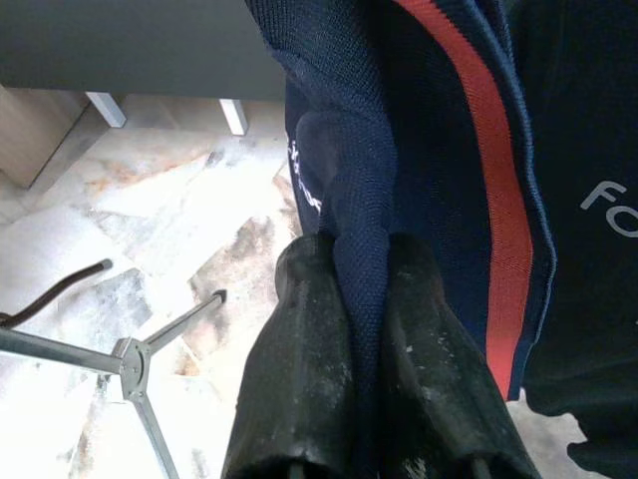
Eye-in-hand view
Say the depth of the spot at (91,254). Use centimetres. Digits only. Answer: 95.7
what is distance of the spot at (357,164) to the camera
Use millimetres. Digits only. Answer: 79
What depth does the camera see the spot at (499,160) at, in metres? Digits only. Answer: 0.082
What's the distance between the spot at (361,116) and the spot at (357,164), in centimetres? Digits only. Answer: 1.1
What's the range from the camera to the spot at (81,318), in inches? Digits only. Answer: 34.4
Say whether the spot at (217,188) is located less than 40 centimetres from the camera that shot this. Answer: nope
